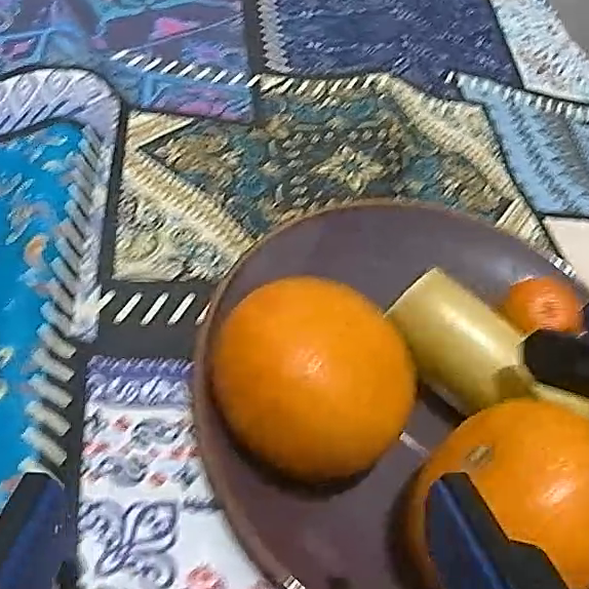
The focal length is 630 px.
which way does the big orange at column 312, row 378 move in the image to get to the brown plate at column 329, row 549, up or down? Down
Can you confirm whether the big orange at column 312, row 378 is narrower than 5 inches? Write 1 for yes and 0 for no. 1
